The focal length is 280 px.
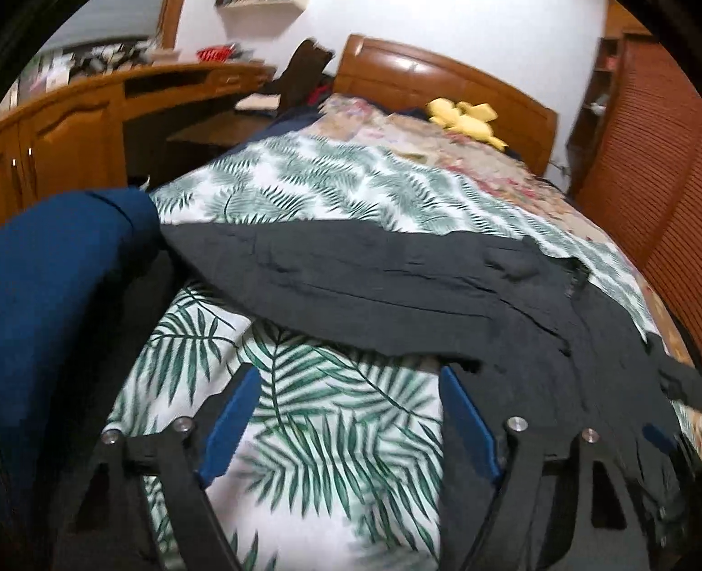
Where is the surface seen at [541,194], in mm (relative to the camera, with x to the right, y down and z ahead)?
(876, -423, 1017)

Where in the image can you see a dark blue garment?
(58,286)

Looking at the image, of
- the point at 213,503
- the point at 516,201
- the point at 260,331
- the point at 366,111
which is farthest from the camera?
the point at 366,111

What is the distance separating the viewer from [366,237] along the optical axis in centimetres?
30.1

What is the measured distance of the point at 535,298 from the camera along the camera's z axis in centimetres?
32.4

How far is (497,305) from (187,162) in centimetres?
107.8

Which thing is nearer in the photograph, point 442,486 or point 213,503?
point 213,503

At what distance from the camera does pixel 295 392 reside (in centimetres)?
17.5

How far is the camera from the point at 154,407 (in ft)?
0.402

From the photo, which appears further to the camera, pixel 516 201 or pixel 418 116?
pixel 418 116

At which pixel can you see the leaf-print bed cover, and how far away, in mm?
(331, 444), 155 mm

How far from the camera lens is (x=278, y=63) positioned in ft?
4.468

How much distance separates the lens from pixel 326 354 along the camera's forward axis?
0.654ft

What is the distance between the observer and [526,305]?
0.973ft

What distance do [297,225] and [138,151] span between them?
0.951 metres

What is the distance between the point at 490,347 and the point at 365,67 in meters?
1.715

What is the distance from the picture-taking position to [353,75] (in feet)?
4.291

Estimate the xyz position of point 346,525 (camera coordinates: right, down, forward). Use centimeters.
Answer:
(-0.2, 13.6, 11.5)

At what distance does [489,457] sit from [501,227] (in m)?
0.551
